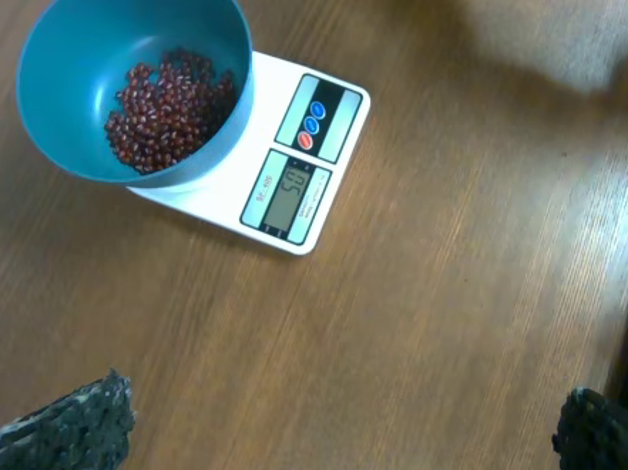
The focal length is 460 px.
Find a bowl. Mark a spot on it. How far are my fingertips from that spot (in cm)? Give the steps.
Where the fingertips would meet: at (348, 409), depth ≈ 9.5 cm
Bowl: at (54, 59), depth ≈ 34.1 cm
Ahead = object depth - fingertip depth = 34.1 - 9.5 = 24.6 cm
Right of the fingertips ≈ -22.1 cm
Down from the fingertips ≈ -17.3 cm
Total distance = √(ahead² + right² + down²) = √(24.6² + (-22.1)² + (-17.3)²) = 37.3 cm
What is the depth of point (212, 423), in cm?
35.9
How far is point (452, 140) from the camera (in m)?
0.396
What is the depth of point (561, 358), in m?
0.353
